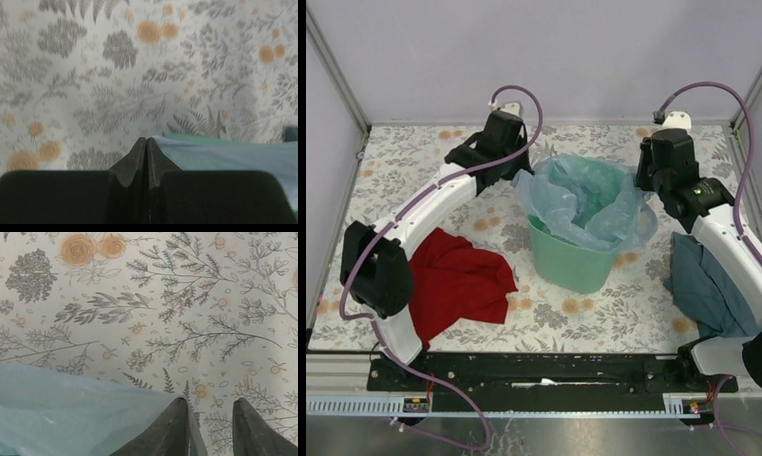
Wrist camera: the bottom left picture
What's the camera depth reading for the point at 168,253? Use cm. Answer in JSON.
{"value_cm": 42.6}
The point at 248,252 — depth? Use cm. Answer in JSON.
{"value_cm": 40.4}
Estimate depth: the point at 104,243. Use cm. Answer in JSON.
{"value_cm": 44.6}
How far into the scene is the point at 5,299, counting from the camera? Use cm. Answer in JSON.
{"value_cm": 46.1}
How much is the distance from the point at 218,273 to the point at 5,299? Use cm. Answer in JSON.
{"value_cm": 24.0}
